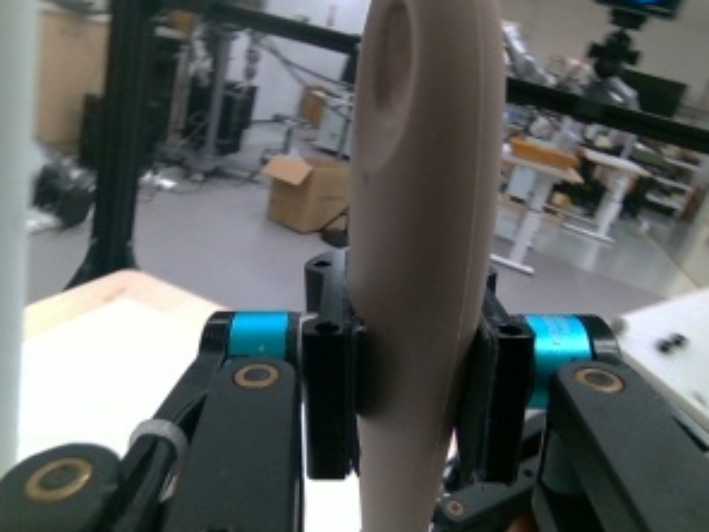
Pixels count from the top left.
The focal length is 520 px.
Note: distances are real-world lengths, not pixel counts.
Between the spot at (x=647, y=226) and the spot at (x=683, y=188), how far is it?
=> 45.7 centimetres
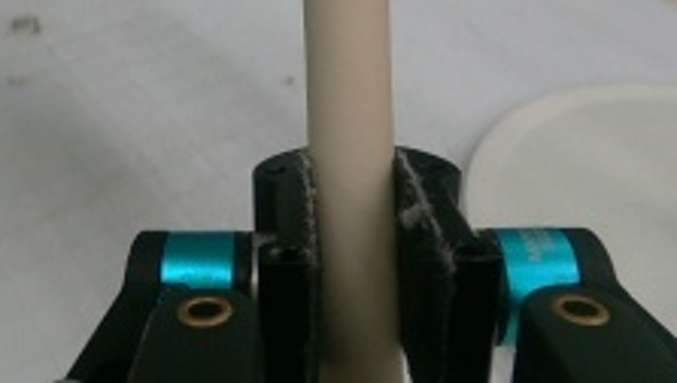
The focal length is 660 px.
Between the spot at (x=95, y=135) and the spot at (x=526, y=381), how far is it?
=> 26.2 centimetres
